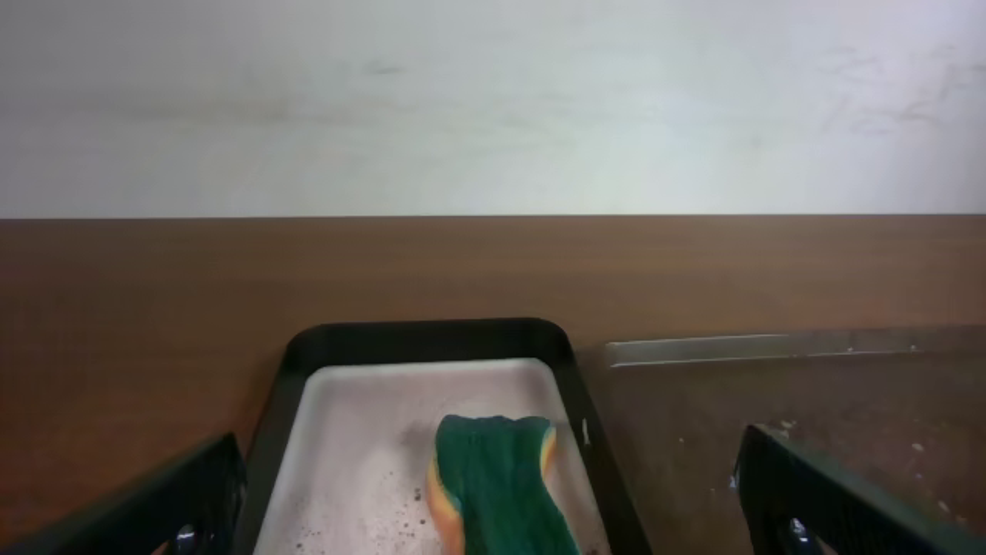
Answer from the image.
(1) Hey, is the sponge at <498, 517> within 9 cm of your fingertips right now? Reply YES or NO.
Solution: NO
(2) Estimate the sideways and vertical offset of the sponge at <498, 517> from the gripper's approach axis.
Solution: 0.2 cm to the right, then 12.9 cm down
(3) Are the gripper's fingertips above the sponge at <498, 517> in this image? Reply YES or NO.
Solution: YES
